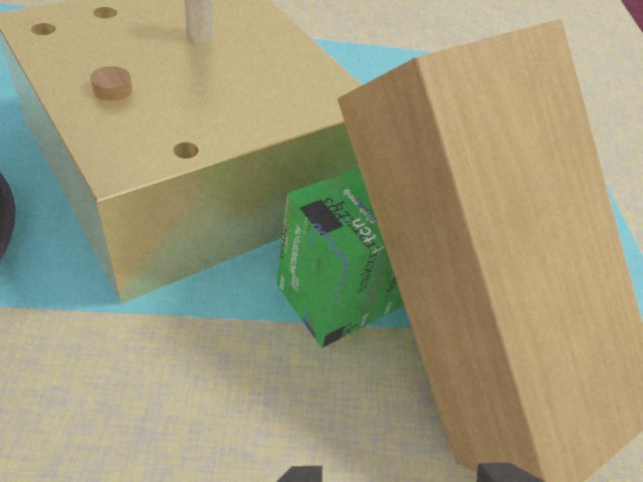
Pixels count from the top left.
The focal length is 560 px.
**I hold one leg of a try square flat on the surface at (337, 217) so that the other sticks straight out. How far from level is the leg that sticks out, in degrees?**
90

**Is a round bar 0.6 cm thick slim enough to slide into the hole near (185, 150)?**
yep

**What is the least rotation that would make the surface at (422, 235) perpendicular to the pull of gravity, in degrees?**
90

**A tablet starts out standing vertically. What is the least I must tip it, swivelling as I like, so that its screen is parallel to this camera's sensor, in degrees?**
49

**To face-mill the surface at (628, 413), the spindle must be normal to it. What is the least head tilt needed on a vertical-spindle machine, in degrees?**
42

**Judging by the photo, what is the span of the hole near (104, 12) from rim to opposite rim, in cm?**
1.1

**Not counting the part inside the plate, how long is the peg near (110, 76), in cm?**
0.6

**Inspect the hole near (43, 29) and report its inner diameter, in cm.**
1.1

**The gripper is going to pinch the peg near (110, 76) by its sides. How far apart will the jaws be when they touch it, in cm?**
1.6

